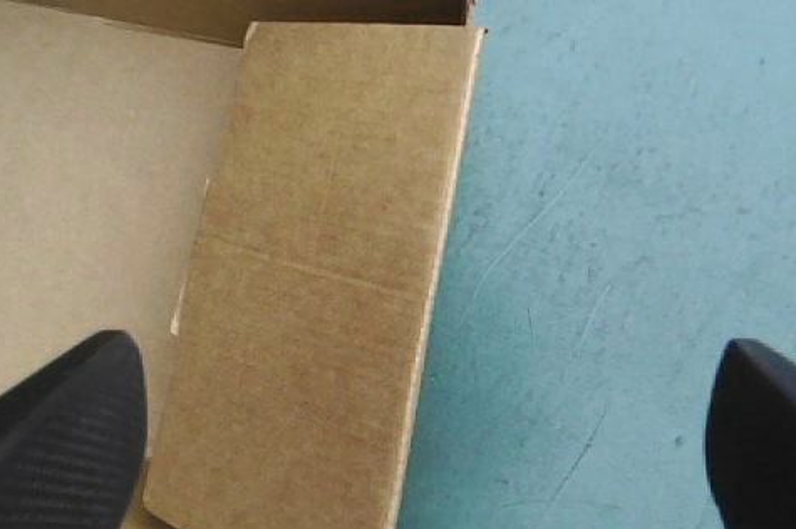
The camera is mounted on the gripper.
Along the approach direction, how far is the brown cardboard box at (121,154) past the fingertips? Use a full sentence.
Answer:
Measured along the approach axis, the fingertips are short of the brown cardboard box at (121,154) by 0.241 m.
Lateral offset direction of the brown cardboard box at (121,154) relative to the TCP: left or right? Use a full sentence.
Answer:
To line up with the brown cardboard box at (121,154), the gripper must shift left.
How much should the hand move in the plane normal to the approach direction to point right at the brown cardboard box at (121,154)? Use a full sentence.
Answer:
To center the brown cardboard box at (121,154) on the tool axis, the gripper moves 0.132 m to the left and 0.047 m down.
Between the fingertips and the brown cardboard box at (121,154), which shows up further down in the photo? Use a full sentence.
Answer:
The fingertips are further down in the photo.
